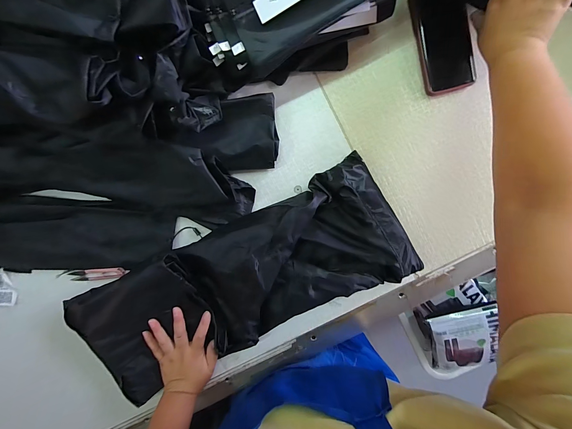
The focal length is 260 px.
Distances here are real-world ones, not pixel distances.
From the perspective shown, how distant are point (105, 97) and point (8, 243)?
1.156ft

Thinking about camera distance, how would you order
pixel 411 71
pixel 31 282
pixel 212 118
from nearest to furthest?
pixel 212 118 → pixel 411 71 → pixel 31 282

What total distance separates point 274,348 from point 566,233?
447 mm

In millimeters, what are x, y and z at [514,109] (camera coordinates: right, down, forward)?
(256, -117, 291)

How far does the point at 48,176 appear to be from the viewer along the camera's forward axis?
40.1 centimetres

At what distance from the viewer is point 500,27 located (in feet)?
1.10

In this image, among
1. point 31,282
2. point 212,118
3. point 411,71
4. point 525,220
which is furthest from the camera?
point 31,282

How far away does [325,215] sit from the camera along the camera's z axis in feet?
1.45

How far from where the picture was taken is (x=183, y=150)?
1.230ft

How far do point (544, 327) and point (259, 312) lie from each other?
14.49 inches

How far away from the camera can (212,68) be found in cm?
36.9

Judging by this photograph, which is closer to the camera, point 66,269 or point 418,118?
point 418,118

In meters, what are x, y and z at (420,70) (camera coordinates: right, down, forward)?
(0.223, -0.238, 0.430)

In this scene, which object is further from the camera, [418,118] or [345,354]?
[345,354]

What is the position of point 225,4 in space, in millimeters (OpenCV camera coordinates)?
(-78, -268, 332)

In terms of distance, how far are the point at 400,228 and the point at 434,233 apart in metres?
0.10

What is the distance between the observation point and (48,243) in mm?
464

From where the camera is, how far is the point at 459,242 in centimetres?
46.9

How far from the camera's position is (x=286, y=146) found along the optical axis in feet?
1.47

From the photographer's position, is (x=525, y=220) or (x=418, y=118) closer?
(x=525, y=220)

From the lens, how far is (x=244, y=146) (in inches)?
16.11

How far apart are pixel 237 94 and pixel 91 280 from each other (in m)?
0.43

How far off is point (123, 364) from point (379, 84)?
658 millimetres
